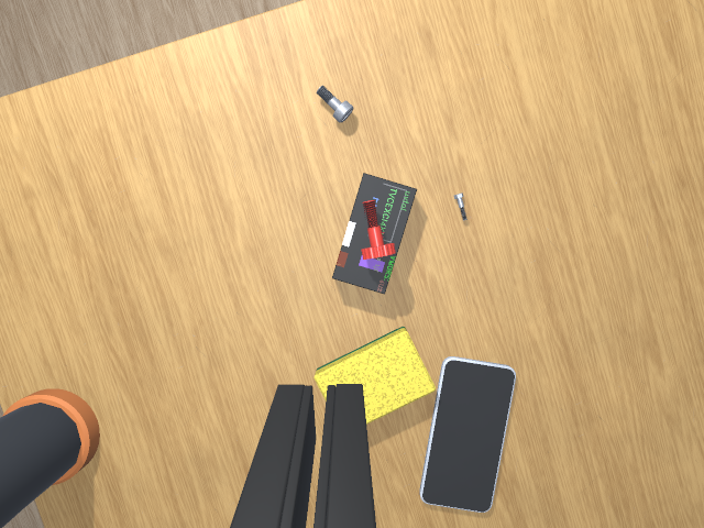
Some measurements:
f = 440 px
- real distance pixel (383, 274) to the sponge at (381, 373) (millimeters): 92
- the phone at (466, 433) distance from pixel (488, 446) (millimeters): 25
- the bolt at (375, 234) to pixel (63, 485) dist (millimeters): 403
- depth of the sponge at (381, 373) (millimeters): 408
- the bolt at (375, 234) range from camera (millimeters): 377
- measured depth of the phone at (466, 433) (millimeters): 427
- pixel (428, 432) ↔ pixel (116, 289) distance (millimeters): 337
- measured depth of pixel (428, 432) (millimeters): 436
